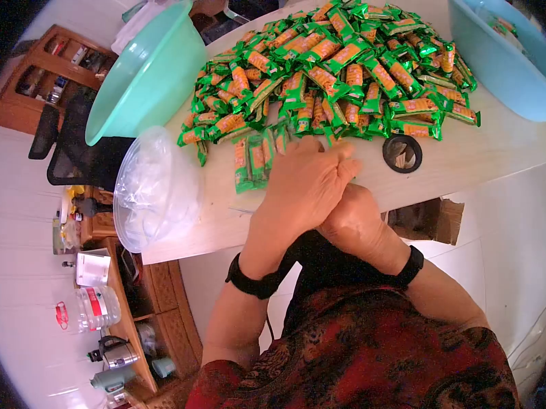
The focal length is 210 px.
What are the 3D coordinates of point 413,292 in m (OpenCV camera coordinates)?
(0.187, 0.116, 0.215)

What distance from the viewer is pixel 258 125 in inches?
13.11

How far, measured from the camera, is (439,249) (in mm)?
657

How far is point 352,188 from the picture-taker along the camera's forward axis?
0.237m

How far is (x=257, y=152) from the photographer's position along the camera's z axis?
0.321 metres

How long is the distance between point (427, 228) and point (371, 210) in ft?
1.740

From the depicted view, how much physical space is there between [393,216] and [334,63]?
65.9 centimetres

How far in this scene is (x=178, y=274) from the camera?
1279 millimetres

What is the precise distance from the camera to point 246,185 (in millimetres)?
306

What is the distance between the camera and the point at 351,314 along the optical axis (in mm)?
278

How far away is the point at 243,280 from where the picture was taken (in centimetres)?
21.2

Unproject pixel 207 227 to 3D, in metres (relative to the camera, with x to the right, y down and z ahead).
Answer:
(-0.121, 0.042, 0.372)

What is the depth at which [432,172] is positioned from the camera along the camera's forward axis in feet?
0.755

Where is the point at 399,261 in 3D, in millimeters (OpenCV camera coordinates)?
(160, 71, 221)

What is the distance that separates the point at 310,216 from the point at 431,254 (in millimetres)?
815
